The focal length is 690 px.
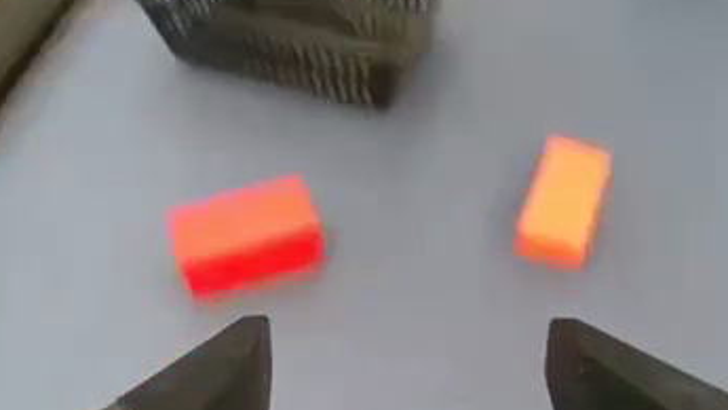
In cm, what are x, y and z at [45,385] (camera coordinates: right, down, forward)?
(-13.5, 7.6, 28.2)

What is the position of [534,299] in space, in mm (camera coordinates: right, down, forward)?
(76, 42, 304)

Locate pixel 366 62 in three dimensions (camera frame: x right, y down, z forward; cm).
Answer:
(0.1, -6.9, 33.8)

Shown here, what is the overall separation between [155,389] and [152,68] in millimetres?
349

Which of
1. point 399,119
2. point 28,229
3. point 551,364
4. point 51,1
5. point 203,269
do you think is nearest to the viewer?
point 551,364

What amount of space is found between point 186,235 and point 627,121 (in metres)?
0.234

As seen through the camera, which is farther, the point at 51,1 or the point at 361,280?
the point at 51,1

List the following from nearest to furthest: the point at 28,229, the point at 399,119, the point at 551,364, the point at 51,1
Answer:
1. the point at 551,364
2. the point at 28,229
3. the point at 399,119
4. the point at 51,1

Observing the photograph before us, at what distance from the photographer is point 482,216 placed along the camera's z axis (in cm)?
33.0

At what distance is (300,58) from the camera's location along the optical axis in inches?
13.93

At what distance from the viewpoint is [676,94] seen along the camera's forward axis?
0.377 m

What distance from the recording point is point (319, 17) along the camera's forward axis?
0.418 metres

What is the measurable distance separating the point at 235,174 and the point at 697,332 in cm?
22.7

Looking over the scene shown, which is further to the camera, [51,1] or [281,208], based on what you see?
[51,1]

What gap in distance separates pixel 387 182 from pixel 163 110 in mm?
133

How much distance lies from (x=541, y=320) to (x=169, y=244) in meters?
0.175

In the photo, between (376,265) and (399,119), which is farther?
(399,119)

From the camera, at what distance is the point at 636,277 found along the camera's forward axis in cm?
30.9

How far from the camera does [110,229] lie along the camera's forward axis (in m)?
0.330

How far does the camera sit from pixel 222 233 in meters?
0.293

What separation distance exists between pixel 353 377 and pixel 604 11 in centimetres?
27.4

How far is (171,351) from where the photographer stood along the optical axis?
0.291 m

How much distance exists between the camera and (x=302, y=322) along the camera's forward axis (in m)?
0.299
